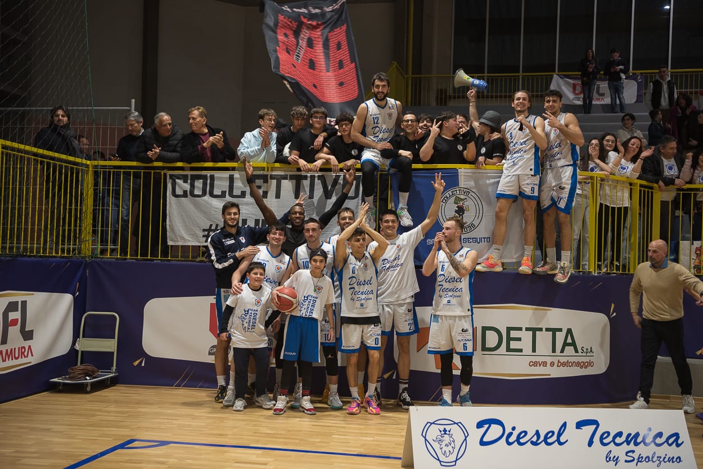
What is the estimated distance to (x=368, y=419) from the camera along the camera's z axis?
7359 mm

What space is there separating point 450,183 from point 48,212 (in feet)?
17.7

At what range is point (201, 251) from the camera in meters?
9.23

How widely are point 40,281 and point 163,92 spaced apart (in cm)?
1123

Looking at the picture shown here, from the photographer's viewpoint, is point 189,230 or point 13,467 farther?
point 189,230

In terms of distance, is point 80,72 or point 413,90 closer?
point 80,72

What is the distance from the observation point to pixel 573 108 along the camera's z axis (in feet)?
58.0

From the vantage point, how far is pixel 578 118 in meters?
16.4

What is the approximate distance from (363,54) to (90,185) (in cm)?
1234

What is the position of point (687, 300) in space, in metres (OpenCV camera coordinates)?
(4.94, 0.97, 9.42)

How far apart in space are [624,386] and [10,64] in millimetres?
15615

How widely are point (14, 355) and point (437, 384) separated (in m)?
5.27

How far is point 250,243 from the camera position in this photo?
8344 millimetres

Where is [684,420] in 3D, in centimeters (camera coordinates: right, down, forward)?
(267, 149, 513)

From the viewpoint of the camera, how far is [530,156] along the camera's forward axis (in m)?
8.01

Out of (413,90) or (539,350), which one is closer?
(539,350)

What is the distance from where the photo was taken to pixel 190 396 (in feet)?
27.6

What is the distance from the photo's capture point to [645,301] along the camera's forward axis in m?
8.34

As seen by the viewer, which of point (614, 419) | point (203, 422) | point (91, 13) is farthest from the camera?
point (91, 13)

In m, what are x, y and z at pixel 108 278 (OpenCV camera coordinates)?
(-3.43, 0.62, 9.06)

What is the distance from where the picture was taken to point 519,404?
8172 mm

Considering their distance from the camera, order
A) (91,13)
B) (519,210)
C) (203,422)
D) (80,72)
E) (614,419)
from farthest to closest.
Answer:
1. (91,13)
2. (80,72)
3. (519,210)
4. (203,422)
5. (614,419)

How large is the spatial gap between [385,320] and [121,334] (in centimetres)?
381
